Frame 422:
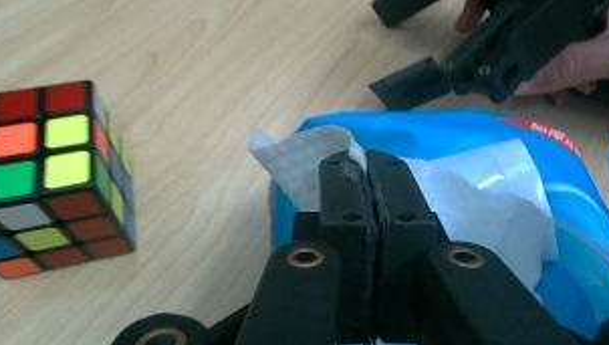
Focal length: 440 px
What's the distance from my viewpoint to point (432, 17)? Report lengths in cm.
Roughly 31.0 cm
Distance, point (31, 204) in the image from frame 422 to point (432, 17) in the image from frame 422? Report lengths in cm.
Roughly 27.1 cm
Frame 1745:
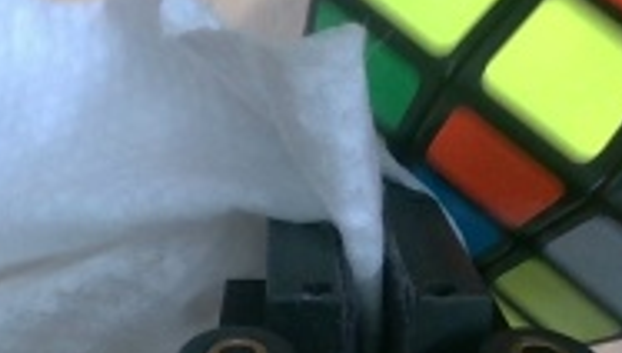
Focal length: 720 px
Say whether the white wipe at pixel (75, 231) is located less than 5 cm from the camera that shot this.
No
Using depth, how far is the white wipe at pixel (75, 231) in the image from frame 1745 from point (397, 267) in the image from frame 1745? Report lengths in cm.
Roughly 5.0 cm
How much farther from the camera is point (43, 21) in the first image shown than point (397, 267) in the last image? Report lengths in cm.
21.6 cm
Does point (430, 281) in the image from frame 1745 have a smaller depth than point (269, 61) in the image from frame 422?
Yes
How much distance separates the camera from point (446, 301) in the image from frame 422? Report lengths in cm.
Roughly 6.4 cm
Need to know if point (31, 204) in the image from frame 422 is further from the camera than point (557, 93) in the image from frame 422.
No
